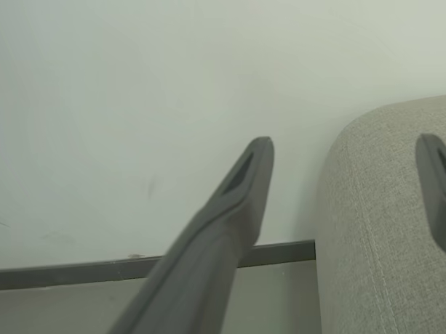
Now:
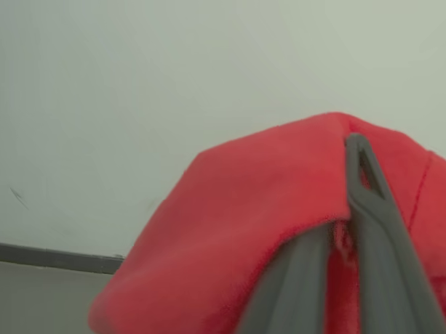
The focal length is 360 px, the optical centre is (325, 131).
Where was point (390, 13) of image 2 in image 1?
out of view
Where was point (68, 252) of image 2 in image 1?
[72, 263]
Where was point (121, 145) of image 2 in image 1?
[83, 120]
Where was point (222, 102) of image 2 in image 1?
[202, 24]
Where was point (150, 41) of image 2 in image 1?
out of view
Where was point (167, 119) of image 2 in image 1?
[133, 68]
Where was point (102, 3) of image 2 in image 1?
out of view
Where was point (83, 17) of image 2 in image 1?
out of view
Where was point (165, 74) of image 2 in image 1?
out of view
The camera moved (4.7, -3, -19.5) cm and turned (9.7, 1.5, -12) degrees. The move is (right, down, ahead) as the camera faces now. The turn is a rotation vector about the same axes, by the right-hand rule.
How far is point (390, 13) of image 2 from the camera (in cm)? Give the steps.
Match in image 1: out of view, so can't triangulate
Depth ≈ 56.1 cm
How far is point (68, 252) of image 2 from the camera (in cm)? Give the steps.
Match in image 1: (72, 263)
Lens distortion: too large to triangulate
Depth ≈ 74.4 cm
